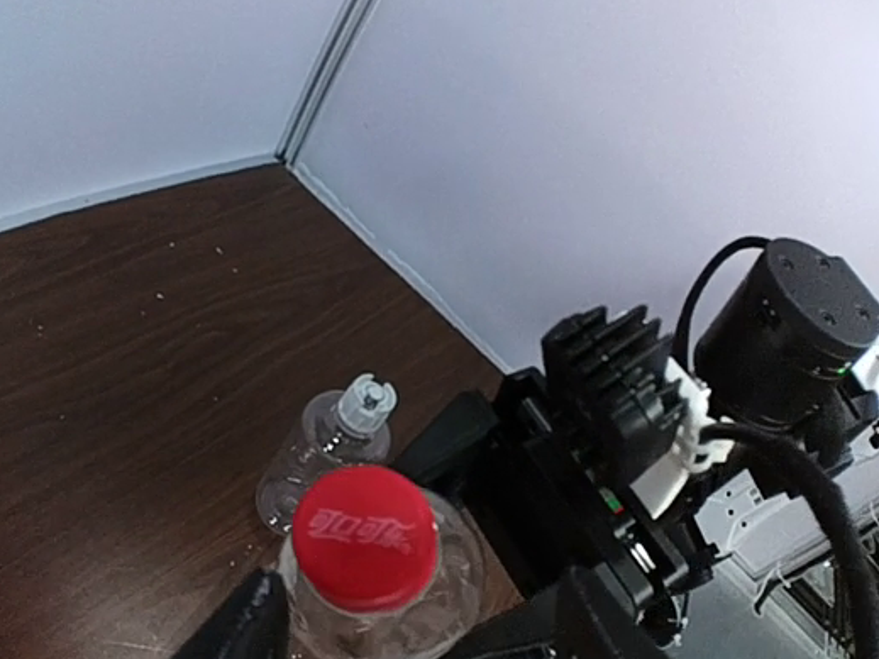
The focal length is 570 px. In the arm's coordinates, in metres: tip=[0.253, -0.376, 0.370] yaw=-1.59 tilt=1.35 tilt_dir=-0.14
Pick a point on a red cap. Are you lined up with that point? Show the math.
Red cap: pixel (364, 536)
Going straight down, the gripper lands at: (396, 614)
Error right in the picture: about -0.009 m
Error up in the picture: about 0.013 m
Picture right, in the arm's axes = (cos(yaw), sin(yaw)) = (cos(-1.59), sin(-1.59)) = (-0.019, -1.000)
Picture up, in the arm's axes = (-sin(yaw), cos(yaw)) = (1.000, -0.019)
Move = error right * picture right + error up * picture up = -0.009 * (-0.019, -1.000) + 0.013 * (1.000, -0.019) = (0.013, 0.009) m
New position = tip + move = (0.253, -0.376) + (0.013, 0.009) = (0.266, -0.367) m
Length of the move = sqrt(0.013^2 + 0.009^2) = 0.016 m
Lined up (within 0.02 m)? 0.016 < 0.02, so yes
